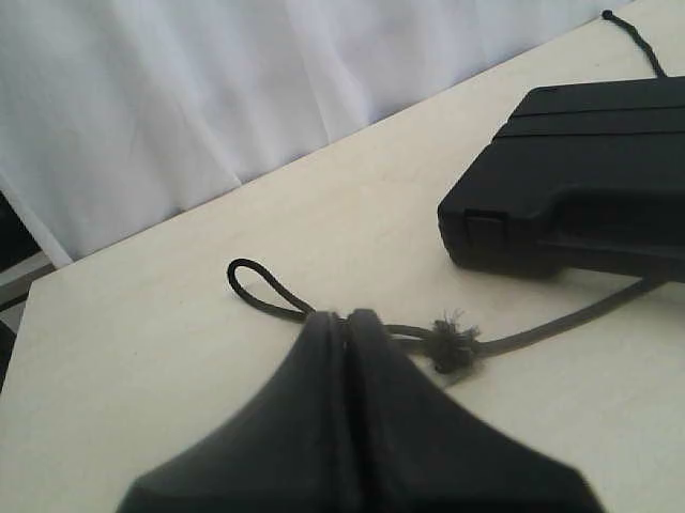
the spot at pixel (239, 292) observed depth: 480 millimetres
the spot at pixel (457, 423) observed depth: 70 millimetres
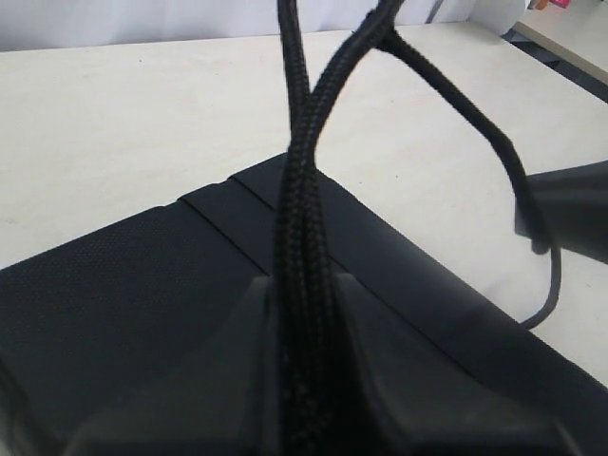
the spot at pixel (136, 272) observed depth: 200 millimetres
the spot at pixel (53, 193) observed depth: 295 millimetres
